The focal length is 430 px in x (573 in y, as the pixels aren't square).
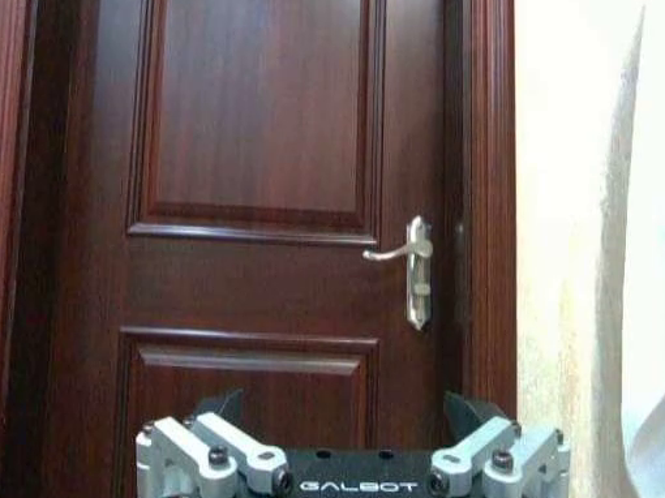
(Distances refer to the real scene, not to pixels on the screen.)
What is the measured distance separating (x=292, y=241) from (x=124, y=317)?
30.5 cm

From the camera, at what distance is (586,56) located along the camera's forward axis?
69.7 cm

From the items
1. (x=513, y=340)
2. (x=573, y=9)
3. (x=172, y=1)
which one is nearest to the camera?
(x=513, y=340)

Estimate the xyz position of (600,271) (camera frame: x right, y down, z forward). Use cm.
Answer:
(41.4, 2.7, 66.3)

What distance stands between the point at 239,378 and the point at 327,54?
46.7 cm

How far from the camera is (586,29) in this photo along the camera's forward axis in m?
0.702

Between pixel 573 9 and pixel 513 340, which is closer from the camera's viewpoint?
pixel 513 340

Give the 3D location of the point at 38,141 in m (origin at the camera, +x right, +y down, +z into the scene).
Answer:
(-0.475, -0.130, 0.685)

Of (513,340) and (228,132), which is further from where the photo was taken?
(228,132)

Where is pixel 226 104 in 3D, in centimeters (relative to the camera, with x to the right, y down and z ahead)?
(-19.1, -19.5, 77.7)

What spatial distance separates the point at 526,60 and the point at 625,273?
0.293 meters

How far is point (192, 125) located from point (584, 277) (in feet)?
2.227

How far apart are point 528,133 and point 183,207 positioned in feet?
1.915

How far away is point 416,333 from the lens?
29.32 inches

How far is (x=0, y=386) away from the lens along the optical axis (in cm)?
61.6

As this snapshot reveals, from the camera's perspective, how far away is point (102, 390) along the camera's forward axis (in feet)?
2.340

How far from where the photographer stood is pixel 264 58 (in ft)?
2.593

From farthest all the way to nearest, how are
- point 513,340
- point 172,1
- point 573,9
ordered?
point 172,1 > point 573,9 > point 513,340

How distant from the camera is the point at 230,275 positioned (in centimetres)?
74.5

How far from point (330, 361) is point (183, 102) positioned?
1.434 ft

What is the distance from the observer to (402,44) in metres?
0.802

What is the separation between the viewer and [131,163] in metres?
0.754
